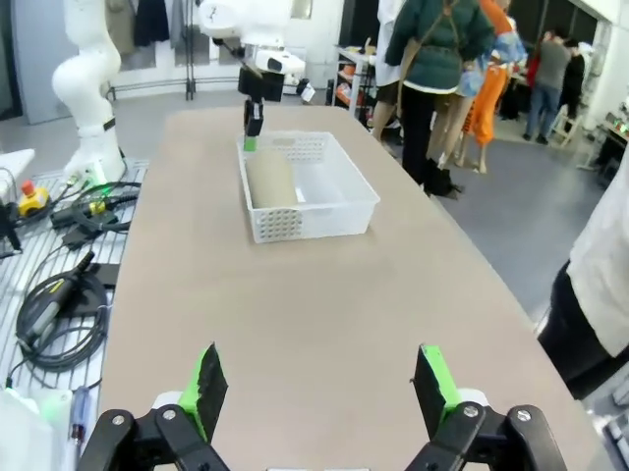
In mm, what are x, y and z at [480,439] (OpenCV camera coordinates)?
(47, 55, 84)

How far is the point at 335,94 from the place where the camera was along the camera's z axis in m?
3.349

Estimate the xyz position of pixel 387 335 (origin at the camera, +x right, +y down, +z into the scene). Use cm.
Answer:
(9.4, 11.5, 45.0)

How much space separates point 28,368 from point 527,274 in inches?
90.48

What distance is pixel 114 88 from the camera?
338.8 cm

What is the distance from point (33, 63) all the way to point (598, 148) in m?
7.005

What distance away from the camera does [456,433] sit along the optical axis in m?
0.081

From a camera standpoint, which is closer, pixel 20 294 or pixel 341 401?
pixel 341 401

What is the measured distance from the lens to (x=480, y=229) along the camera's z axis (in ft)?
7.220

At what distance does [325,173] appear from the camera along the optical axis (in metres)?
0.761

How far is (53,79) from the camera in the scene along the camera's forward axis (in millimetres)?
617

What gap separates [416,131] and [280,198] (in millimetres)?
1751

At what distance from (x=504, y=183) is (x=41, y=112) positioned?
487.5 cm

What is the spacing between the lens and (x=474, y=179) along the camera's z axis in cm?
275.6

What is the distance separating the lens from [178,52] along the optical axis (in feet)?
11.187

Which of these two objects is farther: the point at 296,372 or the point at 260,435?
the point at 296,372

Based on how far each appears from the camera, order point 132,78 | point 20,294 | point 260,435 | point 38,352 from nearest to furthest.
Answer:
point 260,435
point 38,352
point 20,294
point 132,78

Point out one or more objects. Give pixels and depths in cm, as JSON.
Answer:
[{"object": "floor", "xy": [165, 100], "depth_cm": 352.4}, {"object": "basket", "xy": [310, 221], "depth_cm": 55.4}]
